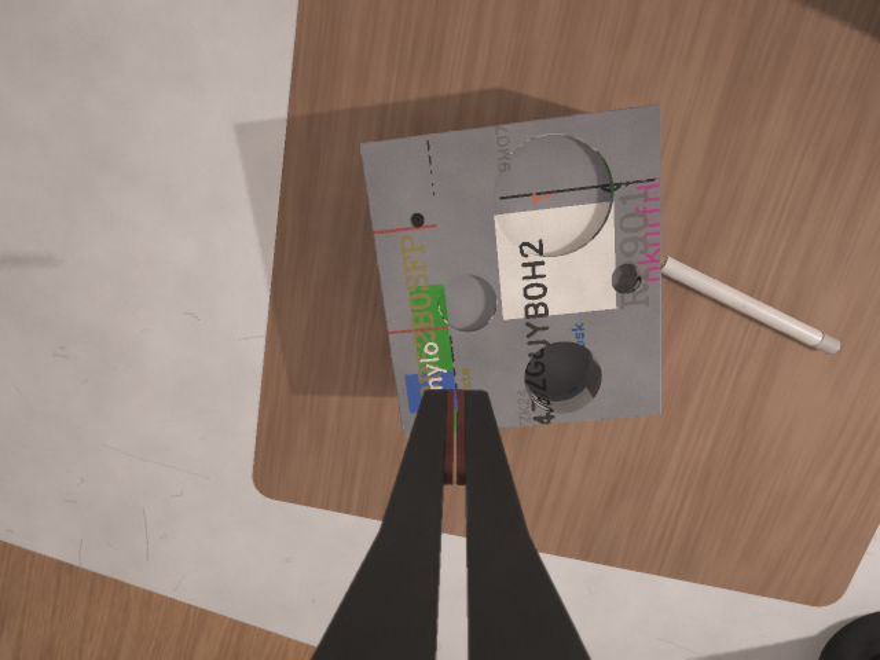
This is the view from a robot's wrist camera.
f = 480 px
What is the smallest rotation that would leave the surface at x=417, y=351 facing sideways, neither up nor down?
Roughly 90 degrees.
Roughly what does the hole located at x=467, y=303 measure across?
Roughly 2.7cm.
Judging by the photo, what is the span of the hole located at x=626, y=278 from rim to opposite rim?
Roughly 1.4cm.
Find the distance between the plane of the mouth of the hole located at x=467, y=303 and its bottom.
Roughly 0.4cm.
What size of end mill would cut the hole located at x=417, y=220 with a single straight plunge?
Roughly 0.6cm.
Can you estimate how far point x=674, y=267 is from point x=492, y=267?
Roughly 10.6cm.
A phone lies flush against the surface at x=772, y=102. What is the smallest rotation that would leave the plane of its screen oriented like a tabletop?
Roughly 0 degrees.
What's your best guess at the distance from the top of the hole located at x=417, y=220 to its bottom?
Roughly 0.8cm.
